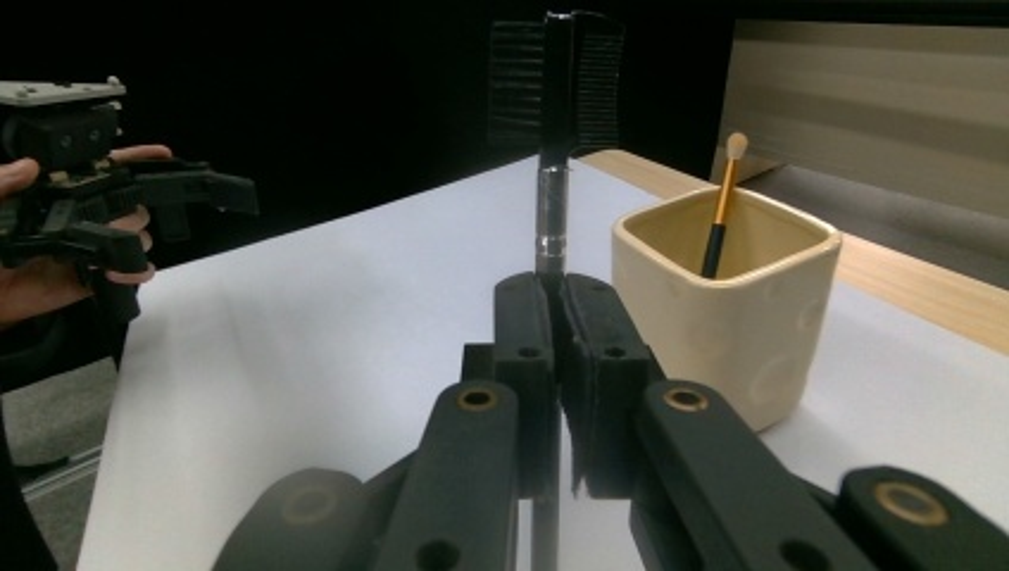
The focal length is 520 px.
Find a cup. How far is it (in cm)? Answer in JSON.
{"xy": [729, 327], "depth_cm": 21.9}
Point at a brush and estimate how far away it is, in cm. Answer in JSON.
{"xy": [736, 141], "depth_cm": 26.7}
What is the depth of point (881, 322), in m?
0.334
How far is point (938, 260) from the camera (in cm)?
142.9
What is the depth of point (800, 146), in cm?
148.8
